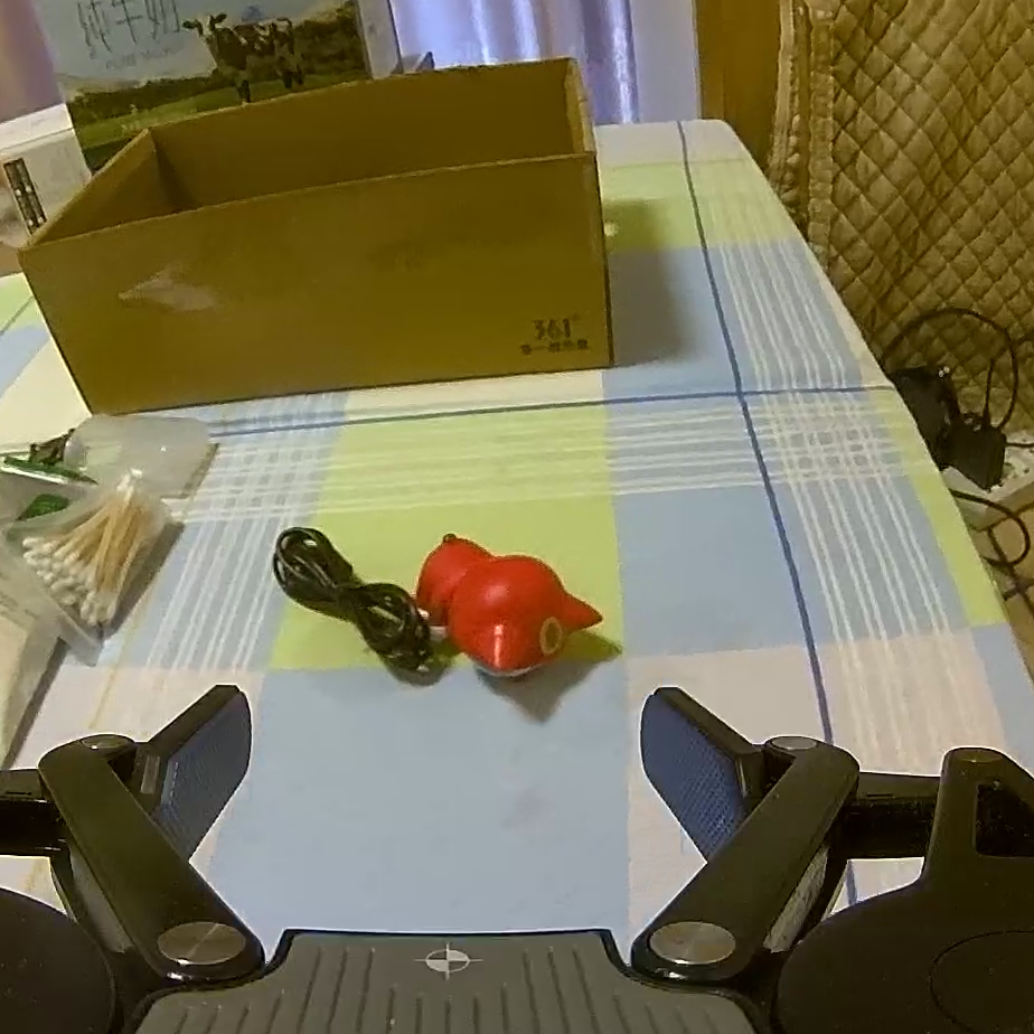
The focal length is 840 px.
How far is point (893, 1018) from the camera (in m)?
0.04
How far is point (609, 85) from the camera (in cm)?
146.5
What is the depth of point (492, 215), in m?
0.40
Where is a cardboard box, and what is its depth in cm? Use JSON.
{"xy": [401, 229], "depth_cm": 41.1}
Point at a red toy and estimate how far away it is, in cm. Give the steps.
Location: (506, 613)
Endpoints: (460, 649), (538, 560)
Size in the image = sqrt((538 - 460)^2 + (649 - 560)^2) = 118 px
Actual size ≈ 4.4 cm
Distance from the camera = focal length * actual size / size in the image = 840 * 4.4 / 118 = 31.3 cm
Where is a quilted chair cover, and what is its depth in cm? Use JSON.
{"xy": [960, 103], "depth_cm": 62.6}
